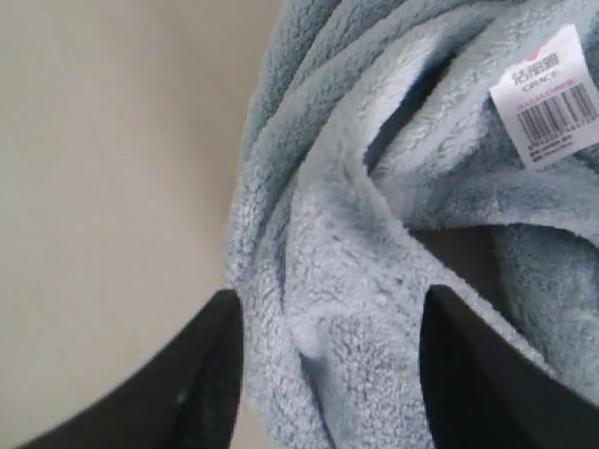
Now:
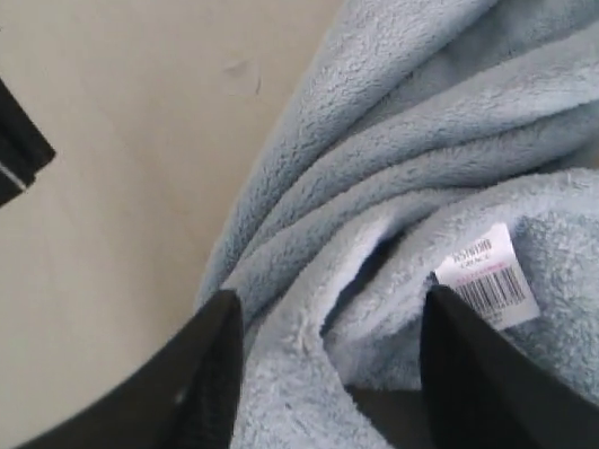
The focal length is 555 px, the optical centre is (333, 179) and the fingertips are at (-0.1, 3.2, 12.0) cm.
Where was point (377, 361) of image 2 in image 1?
[432, 201]
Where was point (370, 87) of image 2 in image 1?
out of view
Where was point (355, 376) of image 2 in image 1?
[410, 217]
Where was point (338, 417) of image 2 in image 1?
[389, 241]
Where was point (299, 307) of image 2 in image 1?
[338, 134]
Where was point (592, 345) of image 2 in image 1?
out of view
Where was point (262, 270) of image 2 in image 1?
[299, 112]
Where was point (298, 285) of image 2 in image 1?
[336, 115]
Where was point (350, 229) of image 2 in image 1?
[391, 52]
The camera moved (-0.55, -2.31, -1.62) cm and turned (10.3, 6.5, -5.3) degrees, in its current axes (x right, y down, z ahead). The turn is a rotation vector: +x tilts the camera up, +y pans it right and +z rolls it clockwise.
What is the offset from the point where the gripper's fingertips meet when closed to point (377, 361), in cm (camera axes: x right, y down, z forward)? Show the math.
In image 1: (432, 201)
Lens distortion: small
Corrected for the turn = (432, 201) rotated by (-10.3, -6.5, 5.3) degrees = (362, 308)
Shift in y = 308 - 361 = -53 px
Pixels from centre = 308 - 179 = 129 px
Depth = (focal length * move down - pixels from centre * move ahead) / shift = (555 * (-2.31) - 129 * (-1.62)) / (-53) = (-1282.05 - (-208.98)) / (-53) = -1073.07 / (-53) = 20.2 cm
Right of the camera = (x - centre x) * depth / focal length = (377 - 333) * 20.2 / 555 = 1.6 cm
Down from the camera = (y - centre y) * depth / focal length = (361 - 179) * 20.2 / 555 = 6.6 cm
Offset = (right, down, depth) - fingertips = (1.6, 6.6, 20.2) - (-0.1, 3.2, 12.0) = (1.7, 3.4, 8.2) cm
Between the fingers? no
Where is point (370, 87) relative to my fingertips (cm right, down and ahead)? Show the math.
In image 1: out of view, so can't triangulate
Estimated depth ~ 22.1 cm
Right of the camera = (x - centre x) * depth / focal length = (370 - 333) * 22.1 / 555 = 1.5 cm
Down from the camera = (y - centre y) * depth / focal length = (87 - 179) * 22.1 / 555 = -3.7 cm
Offset = (right, down, depth) - fingertips = (1.5, -3.7, 22.1) - (-0.1, 3.2, 12.0) = (1.6, -6.9, 10.1) cm
Between the fingers? no
